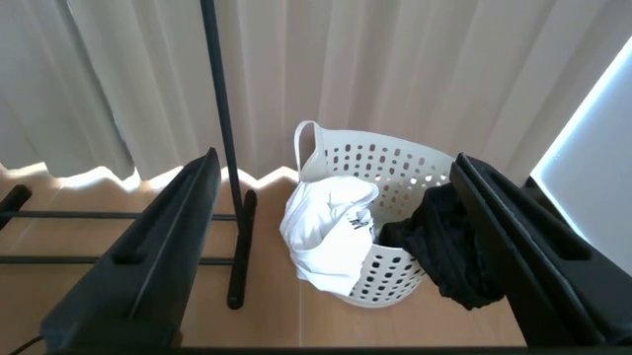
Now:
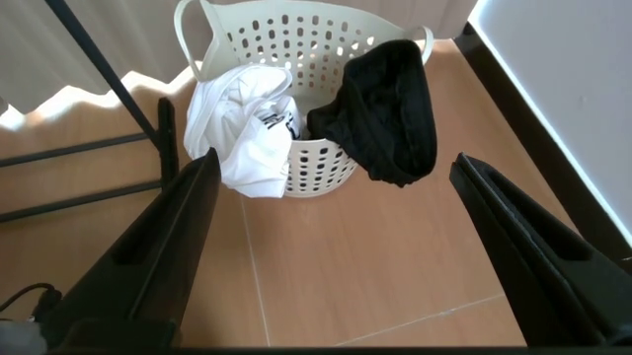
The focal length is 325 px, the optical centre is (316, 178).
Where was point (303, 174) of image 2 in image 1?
[369, 279]
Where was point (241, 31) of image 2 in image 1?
[335, 150]
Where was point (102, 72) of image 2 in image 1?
[228, 159]
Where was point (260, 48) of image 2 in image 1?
[346, 166]
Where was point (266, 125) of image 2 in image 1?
[353, 226]
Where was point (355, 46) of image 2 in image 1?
[428, 178]
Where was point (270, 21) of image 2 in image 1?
[359, 146]
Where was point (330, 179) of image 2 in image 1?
[391, 292]
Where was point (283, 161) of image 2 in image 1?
[362, 260]
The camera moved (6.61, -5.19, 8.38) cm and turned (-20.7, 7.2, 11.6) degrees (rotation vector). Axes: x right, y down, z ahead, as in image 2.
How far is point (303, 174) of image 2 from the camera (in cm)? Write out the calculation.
In image 1: (369, 279)
Lens distortion: small
Corrected for the turn = (369, 279) rotated by (20.7, -7.2, -11.6) degrees = (333, 151)
Shift in x = 333 - 303 = 30 px
Pixels from centre = 333 - 316 = 17 px
Depth = (focal length · move right - pixels from centre · move ahead) / shift = (325 · 6.61 - 17 · 8.38) / 30 = (2148.25 - 142.46) / 30 = 2005.79 / 30 = 66.9 cm
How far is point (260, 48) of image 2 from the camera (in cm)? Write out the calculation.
In image 1: (346, 166)
Lens distortion: small
Corrected for the turn = (346, 166) rotated by (20.7, -7.2, -11.6) degrees = (290, 40)
Shift in x = 290 - 260 = 30 px
Pixels from centre = 290 - 316 = -26 px
Depth = (focal length · move right - pixels from centre · move ahead) / shift = (325 · 6.61 - (-26) · 8.38) / 30 = (2148.25 - (-217.88)) / 30 = 2366.13 / 30 = 78.9 cm
